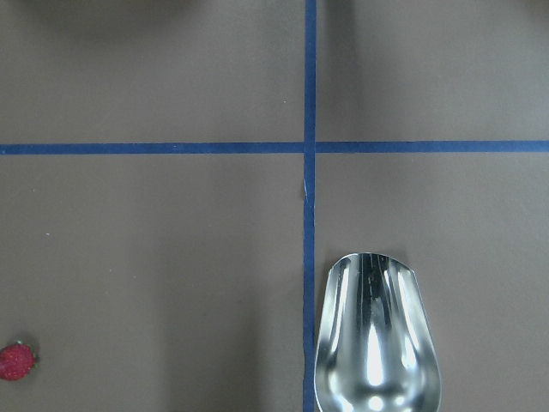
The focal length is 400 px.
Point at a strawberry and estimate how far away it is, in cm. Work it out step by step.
Location: (15, 362)
Edges: (18, 342), (18, 379)
Size in pixels = 379 - 342 = 37 px
Actual size ≈ 3.1 cm
Depth = focal length × actual size / size in pixels = 400 × 3.1 / 37 = 33.5 cm
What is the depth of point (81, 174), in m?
0.369
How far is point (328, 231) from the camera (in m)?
0.354
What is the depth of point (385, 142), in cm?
35.5
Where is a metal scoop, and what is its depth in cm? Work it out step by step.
Location: (372, 344)
Edges: (318, 332), (430, 332)
Size in pixels = 430 - 318 = 112 px
Actual size ≈ 9.2 cm
Depth = focal length × actual size / size in pixels = 400 × 9.2 / 112 = 32.9 cm
